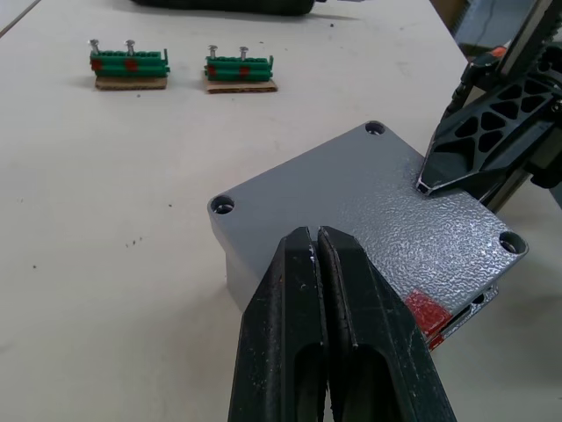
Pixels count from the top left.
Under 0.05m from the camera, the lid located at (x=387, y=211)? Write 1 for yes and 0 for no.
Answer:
0
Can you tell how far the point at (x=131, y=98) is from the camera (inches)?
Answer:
9in
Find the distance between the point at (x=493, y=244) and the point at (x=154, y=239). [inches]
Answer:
5in
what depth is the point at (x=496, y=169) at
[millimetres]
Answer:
119mm
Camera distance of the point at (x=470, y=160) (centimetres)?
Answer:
12cm
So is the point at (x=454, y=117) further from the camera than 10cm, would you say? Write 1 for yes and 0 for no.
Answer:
1
